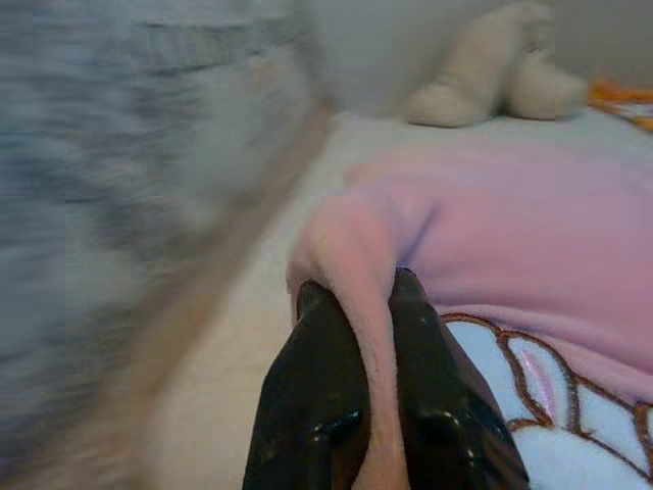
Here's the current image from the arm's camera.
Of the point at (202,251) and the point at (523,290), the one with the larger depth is the point at (202,251).
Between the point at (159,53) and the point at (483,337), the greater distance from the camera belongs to the point at (159,53).
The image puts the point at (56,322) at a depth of 370 millimeters.
